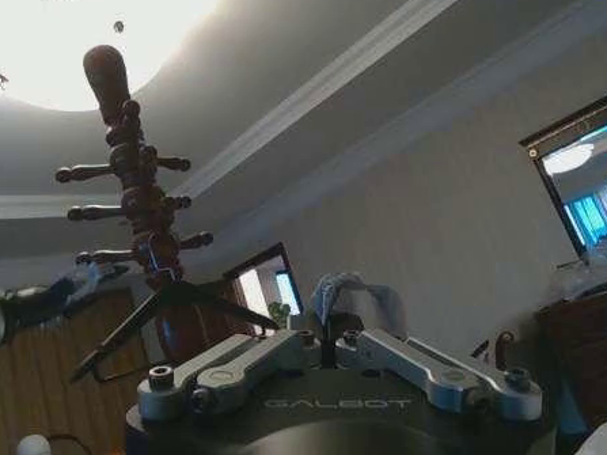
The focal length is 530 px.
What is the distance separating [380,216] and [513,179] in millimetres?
1088

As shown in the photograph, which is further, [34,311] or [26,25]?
[26,25]

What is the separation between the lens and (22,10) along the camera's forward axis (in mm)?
1993

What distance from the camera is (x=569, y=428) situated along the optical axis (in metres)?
3.375

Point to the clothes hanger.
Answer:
(128,330)

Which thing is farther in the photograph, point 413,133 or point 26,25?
point 413,133

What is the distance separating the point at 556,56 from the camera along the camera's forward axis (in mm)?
3300

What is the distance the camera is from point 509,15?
9.951ft

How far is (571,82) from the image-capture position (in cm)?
325.9

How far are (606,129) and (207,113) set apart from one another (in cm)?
238.6

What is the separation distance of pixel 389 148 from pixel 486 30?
124.6cm

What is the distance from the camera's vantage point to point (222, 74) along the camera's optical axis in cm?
288.9

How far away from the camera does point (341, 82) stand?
3.185 m

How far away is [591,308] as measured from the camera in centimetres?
283.9

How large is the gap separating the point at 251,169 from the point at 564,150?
213.3cm

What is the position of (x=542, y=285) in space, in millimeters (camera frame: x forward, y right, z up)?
(3463, 1538, -374)

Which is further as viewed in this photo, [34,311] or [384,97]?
[384,97]

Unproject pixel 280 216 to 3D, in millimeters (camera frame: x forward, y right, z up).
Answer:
(5006, -219, 106)
